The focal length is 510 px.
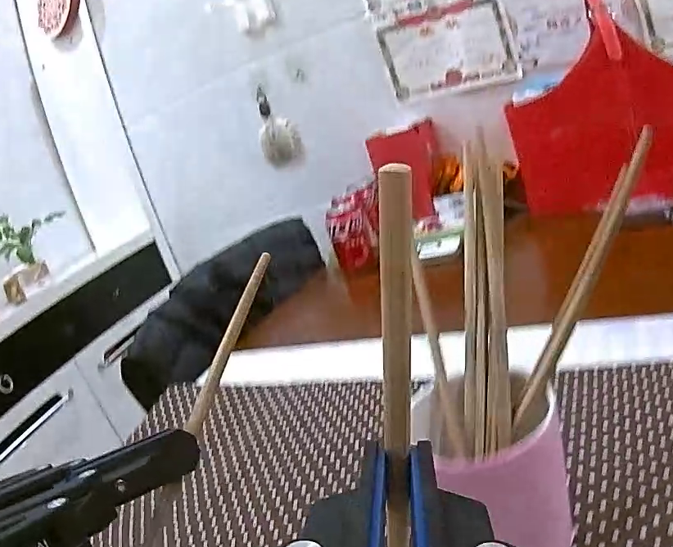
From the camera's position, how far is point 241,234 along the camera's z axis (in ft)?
4.509

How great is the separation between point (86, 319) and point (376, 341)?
97.9 centimetres

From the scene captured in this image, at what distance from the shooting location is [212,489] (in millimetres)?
420

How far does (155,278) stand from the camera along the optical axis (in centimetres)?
146.8

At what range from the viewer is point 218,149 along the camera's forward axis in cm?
129.9

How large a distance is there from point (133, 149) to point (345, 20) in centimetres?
76.7

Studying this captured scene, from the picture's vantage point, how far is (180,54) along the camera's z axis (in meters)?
1.228

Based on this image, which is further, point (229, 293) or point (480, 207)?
point (229, 293)

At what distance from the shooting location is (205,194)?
137.8cm

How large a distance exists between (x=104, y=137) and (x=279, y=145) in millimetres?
644

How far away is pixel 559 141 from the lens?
29.94 inches

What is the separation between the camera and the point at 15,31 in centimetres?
138.3

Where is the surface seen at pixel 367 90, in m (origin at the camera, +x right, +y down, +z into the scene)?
(0.059, -0.405, 1.068)

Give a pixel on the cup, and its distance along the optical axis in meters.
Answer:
(506, 490), 0.203 meters

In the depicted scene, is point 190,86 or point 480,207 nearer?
point 480,207

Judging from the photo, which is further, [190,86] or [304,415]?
[190,86]

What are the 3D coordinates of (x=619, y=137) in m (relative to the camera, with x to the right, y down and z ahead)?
(0.445, -0.233, 0.705)

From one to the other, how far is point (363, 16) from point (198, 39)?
1.490ft
